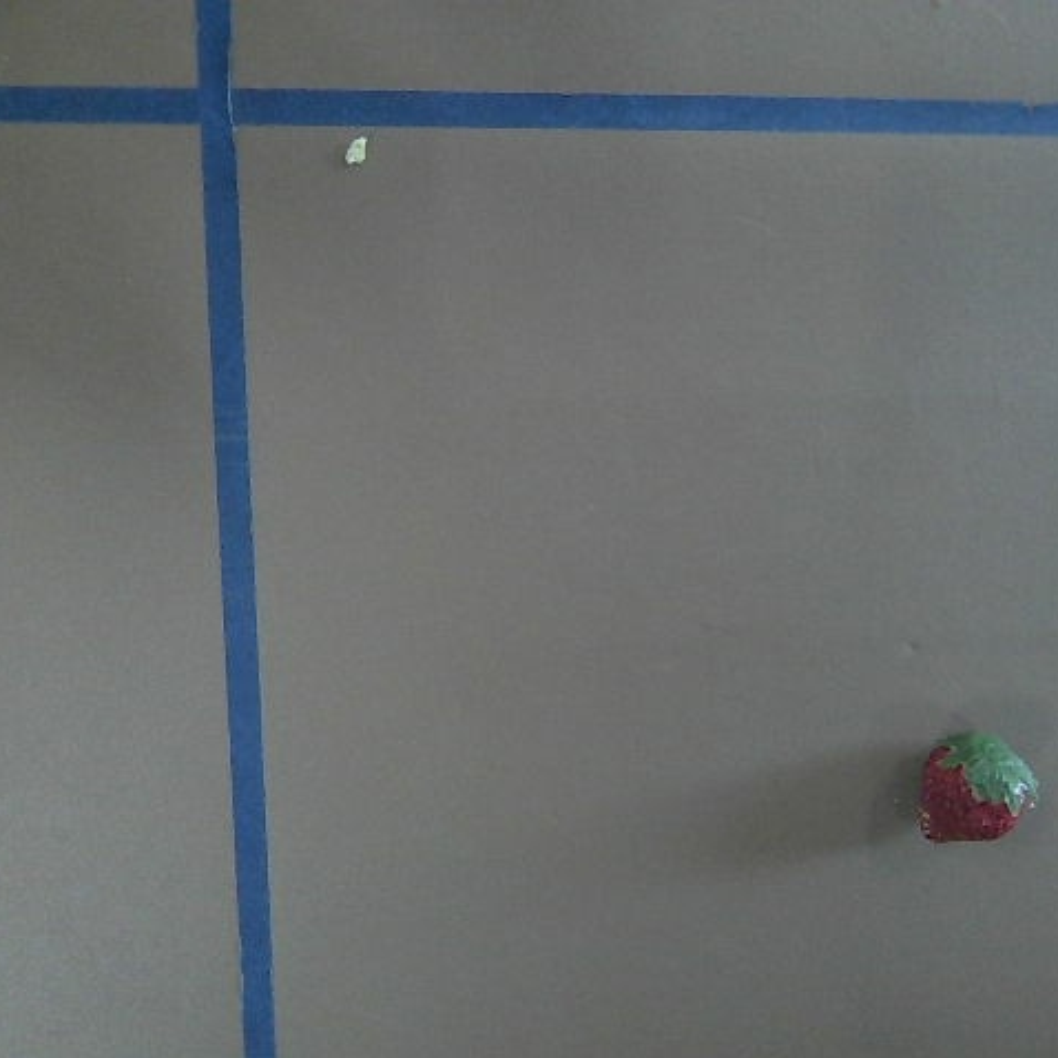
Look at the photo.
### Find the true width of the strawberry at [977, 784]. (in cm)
3.3 centimetres

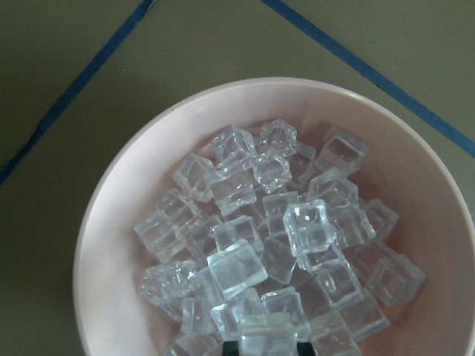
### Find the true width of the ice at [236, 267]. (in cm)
2.5 centimetres

